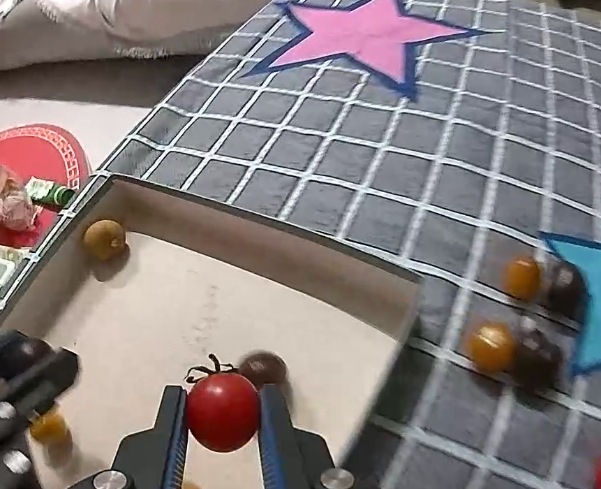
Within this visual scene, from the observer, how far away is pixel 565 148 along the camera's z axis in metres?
0.27

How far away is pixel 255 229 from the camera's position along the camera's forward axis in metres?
0.23

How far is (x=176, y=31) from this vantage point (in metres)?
1.11

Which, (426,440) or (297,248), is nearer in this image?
(426,440)

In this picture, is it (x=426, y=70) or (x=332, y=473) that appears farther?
(x=426, y=70)

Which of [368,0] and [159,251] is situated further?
[368,0]

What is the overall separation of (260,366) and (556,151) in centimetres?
25.5

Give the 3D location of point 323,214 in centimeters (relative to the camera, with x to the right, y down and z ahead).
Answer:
(1.4, -1.9, 26.2)

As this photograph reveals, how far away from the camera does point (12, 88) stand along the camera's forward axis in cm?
186.1

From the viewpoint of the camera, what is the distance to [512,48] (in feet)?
1.14

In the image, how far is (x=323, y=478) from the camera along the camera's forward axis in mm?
75

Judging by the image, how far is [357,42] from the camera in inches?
14.93

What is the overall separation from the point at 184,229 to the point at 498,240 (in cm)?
19.0

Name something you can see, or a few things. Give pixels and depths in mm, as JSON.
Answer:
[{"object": "grey checked cloth", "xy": [371, 151], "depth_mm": 290}, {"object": "red cherry tomato", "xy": [222, 411], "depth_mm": 100}]

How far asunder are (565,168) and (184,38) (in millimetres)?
1145

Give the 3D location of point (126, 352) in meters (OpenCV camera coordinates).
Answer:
(-0.097, 0.060, 0.221)

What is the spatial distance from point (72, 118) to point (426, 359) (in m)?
1.68

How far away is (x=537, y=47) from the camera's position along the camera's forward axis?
13.71 inches
